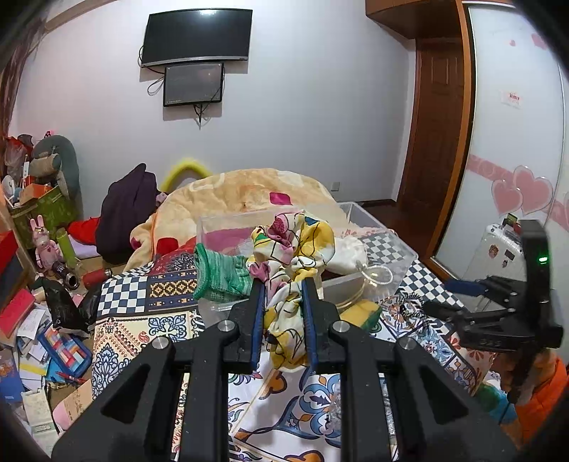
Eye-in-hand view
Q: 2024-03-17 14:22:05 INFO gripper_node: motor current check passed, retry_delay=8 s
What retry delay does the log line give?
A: 8 s
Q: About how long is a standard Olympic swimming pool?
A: An Olympic swimming pool is 50 metres long.
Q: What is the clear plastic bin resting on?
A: The clear plastic bin is resting on a bed with a patterned cover.
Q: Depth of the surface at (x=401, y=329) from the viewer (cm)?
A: 22.7 cm.
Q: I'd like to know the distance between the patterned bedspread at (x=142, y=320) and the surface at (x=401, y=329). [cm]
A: They're about 32.6 cm apart.
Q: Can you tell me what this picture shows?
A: A black robot gripper holds up a colorful patterned cloth over a clear bin on a bed in a cluttered bedroom.
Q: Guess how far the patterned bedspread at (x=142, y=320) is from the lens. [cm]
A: It's roughly 21.5 cm from the lens.
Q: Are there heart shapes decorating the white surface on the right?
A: Yes, pink hearts.
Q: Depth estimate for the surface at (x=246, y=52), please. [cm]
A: Approximately 109.6 cm.
